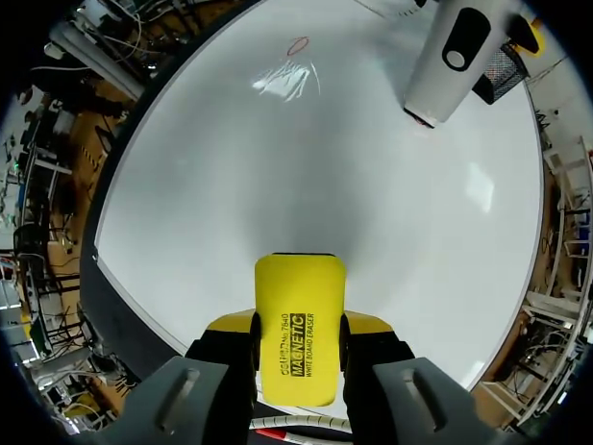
* **the spot at x=292, y=245 distance from lens (metres):** 0.163
* **the spot at x=273, y=73 camera distance (metres):** 0.176
* **camera range to the spot at x=287, y=215 (metres):** 0.164
* **the spot at x=197, y=241 distance to camera (metres):** 0.171
* **est. distance the spot at x=278, y=165 to the spot at x=155, y=178 (metres):** 0.142
* **depth reading for the spot at x=155, y=178 (metres):** 0.181
* **lens-to-spot at x=278, y=165 distance (metres):** 0.168
